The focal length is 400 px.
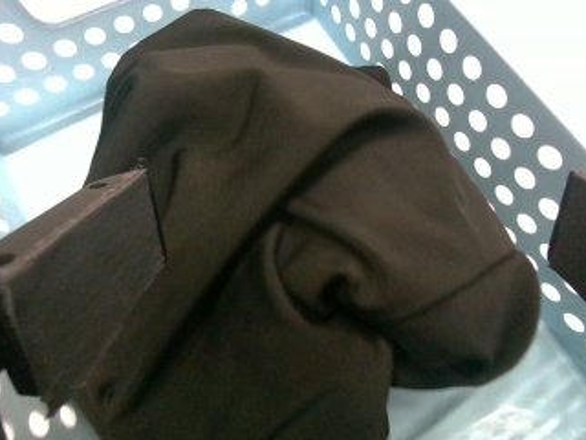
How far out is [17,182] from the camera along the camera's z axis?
211mm

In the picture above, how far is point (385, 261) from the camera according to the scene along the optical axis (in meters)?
0.105

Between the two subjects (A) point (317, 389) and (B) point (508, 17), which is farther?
(B) point (508, 17)

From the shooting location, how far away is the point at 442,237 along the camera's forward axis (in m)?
0.113

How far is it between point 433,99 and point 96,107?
0.576 ft

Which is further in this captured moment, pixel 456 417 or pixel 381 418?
pixel 456 417

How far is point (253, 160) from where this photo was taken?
4.60 inches

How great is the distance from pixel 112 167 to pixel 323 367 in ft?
0.270

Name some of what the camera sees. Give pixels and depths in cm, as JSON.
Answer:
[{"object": "crumpled black cloth", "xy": [306, 248], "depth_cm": 11.1}, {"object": "light blue perforated basket", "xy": [510, 110], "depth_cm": 13.9}]

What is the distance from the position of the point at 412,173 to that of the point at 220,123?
6.1cm

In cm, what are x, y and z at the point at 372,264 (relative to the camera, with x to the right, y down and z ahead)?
(2.2, 1.2, 10.6)

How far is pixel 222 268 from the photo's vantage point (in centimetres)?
11.1

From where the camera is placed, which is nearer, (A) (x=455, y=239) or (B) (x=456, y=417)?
(A) (x=455, y=239)

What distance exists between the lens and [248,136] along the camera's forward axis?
0.120 metres

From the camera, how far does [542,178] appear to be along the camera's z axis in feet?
0.456

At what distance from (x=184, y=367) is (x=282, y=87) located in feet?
0.287

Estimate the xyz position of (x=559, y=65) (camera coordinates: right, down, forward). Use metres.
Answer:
(0.162, -0.095, 0.227)

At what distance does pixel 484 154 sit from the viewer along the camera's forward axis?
0.162 m
